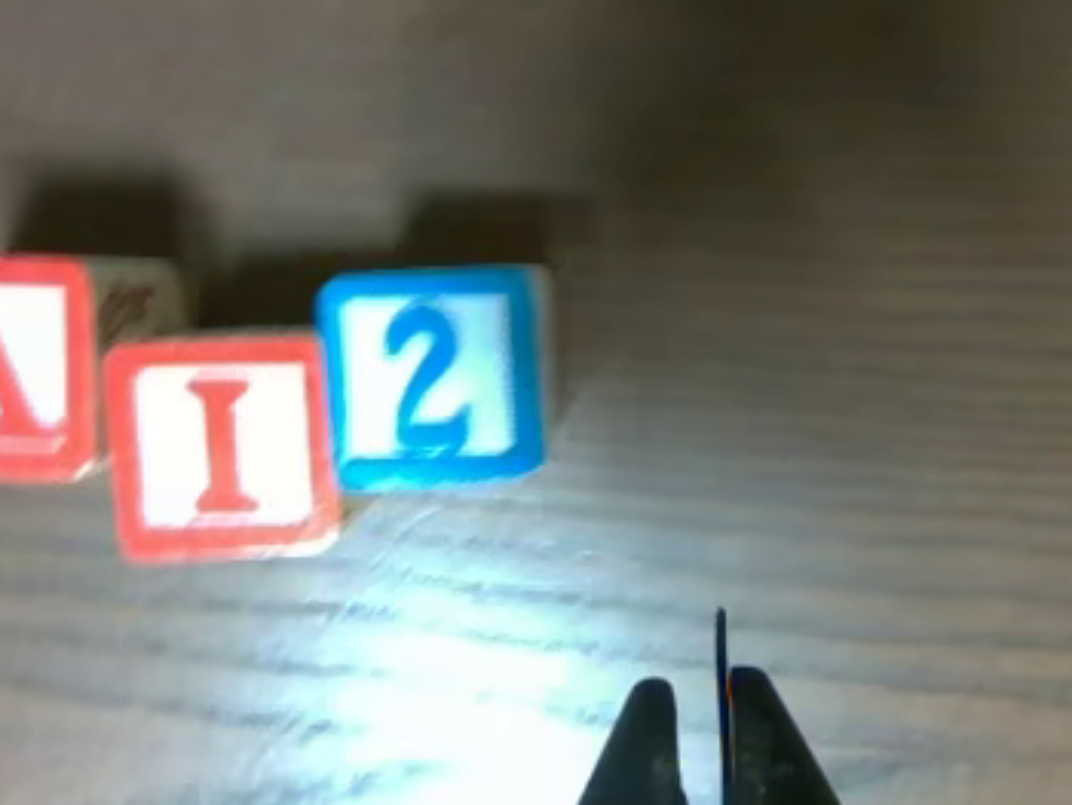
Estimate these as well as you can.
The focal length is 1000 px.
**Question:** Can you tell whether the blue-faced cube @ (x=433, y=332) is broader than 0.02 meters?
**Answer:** yes

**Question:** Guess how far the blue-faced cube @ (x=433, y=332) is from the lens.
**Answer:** 5.4 inches

